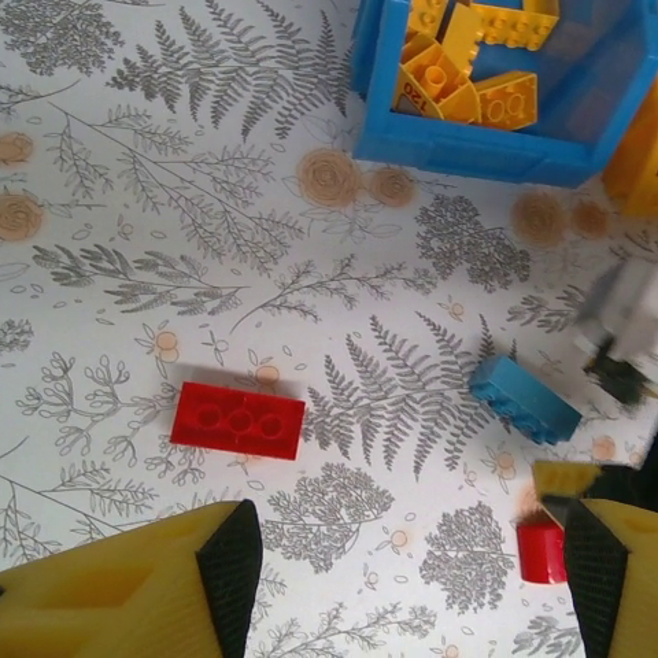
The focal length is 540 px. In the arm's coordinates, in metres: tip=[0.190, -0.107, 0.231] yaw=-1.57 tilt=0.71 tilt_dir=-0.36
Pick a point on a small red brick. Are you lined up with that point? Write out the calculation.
Small red brick: at (542, 551)
Going straight down, the gripper lands at: (295, 467)
Error right in the image ≈ 0.145 m
Error up in the image ≈ -0.052 m
Image right, in the arm's axes = (cos(yaw), sin(yaw)) = (cos(-1.57), sin(-1.57)) = (0.001, -1.000)
Image up, in the arm's axes = (-sin(yaw), cos(yaw)) = (1.000, 0.001)
Move = error right · image right + error up · image up = 0.145 · (0.001, -1.000) + (-0.052) · (1.000, 0.001) = (-0.052, -0.145) m
Target = tip + move = (0.190, -0.107) + (-0.052, -0.145) = (0.138, -0.252) m
Length of the move = √((-0.052)² + (-0.145)²) = 0.154 m
Lined up (within 0.02 m)? 0.154 ≥ 0.02, so no
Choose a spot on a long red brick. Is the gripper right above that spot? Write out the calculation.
Long red brick: at (236, 420)
Going straight down, the gripper lands at: (295, 467)
Error right in the image ≈ -0.033 m
Error up in the image ≈ 0.026 m
Image right, in the arm's axes = (cos(yaw), sin(yaw)) = (cos(-1.57), sin(-1.57)) = (0.001, -1.000)
Image up, in the arm's axes = (-sin(yaw), cos(yaw)) = (1.000, 0.001)
Move = error right · image right + error up · image up = -0.033 · (0.001, -1.000) + 0.026 · (1.000, 0.001) = (0.026, 0.033) m
Target = tip + move = (0.190, -0.107) + (0.026, 0.033) = (0.216, -0.074) m
Length of the move = √(0.026² + 0.033²) = 0.042 m
Lined up (within 0.02 m)? 0.042 ≥ 0.02, so no
